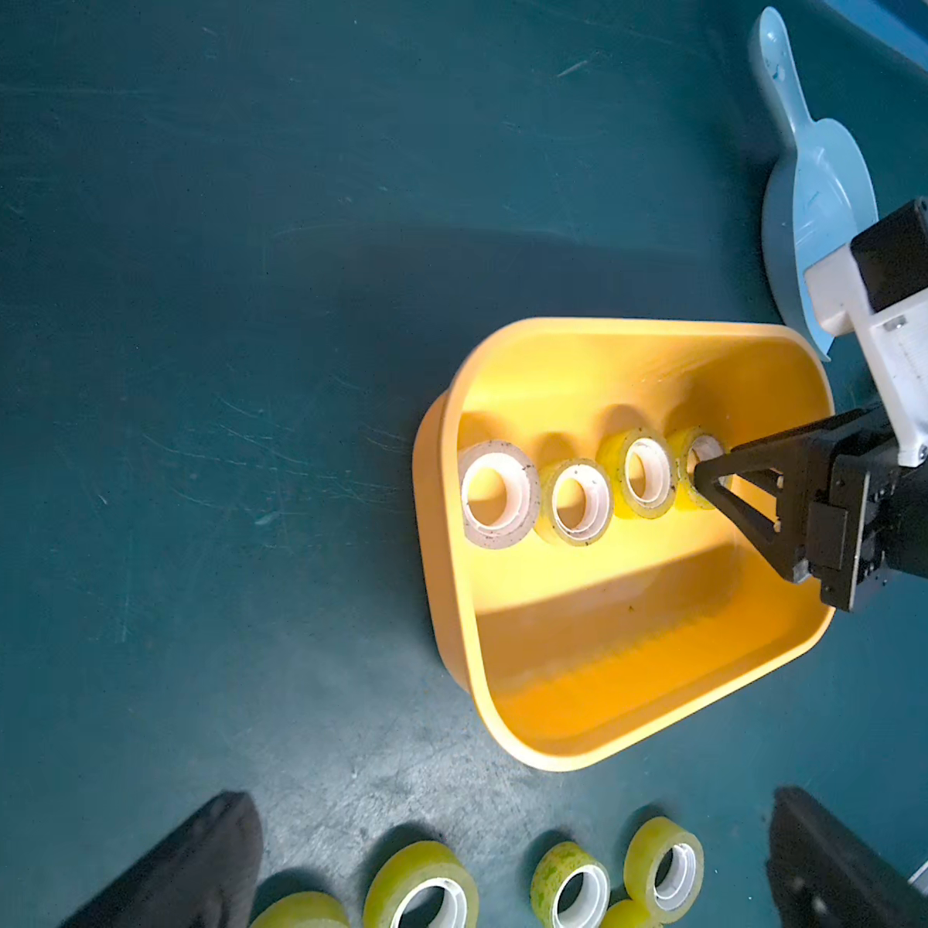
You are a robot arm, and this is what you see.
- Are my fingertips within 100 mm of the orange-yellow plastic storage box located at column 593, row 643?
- no
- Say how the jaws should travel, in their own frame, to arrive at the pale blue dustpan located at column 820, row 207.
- 218 mm right; 90 mm up; 354 mm forward
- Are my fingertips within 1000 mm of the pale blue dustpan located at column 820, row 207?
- yes
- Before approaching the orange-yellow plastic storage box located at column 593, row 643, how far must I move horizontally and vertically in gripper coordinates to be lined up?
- 42 mm right; 110 mm down
